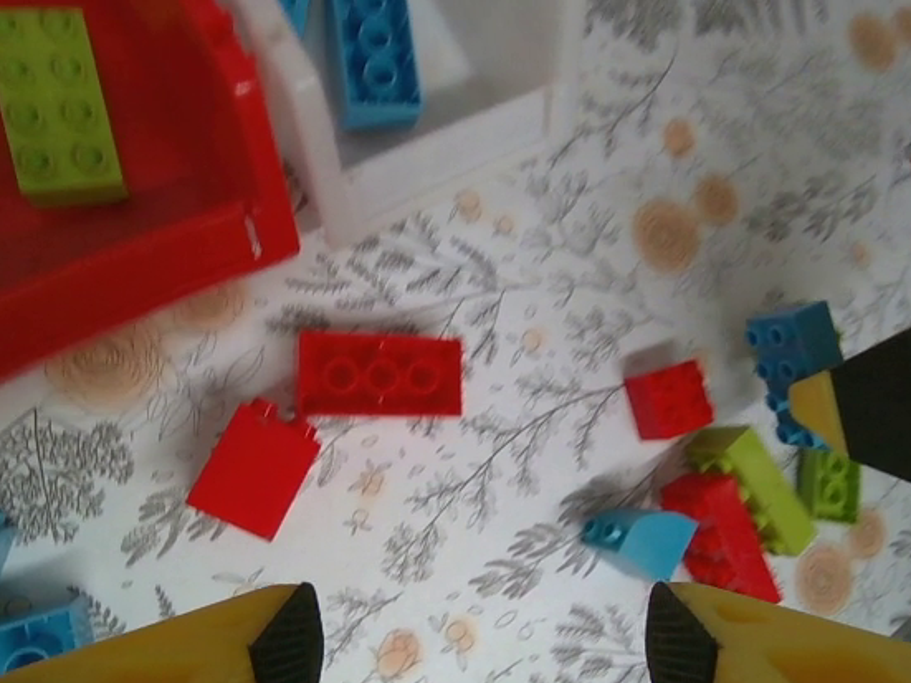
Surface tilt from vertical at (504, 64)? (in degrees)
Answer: 1
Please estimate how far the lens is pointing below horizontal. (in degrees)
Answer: 69
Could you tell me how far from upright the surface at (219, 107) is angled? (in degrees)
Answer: 5
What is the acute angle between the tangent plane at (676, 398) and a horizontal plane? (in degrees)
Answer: 7
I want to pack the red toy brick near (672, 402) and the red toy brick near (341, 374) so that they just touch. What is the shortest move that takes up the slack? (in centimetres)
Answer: 9
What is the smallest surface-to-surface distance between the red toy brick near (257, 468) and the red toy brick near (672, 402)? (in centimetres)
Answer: 15
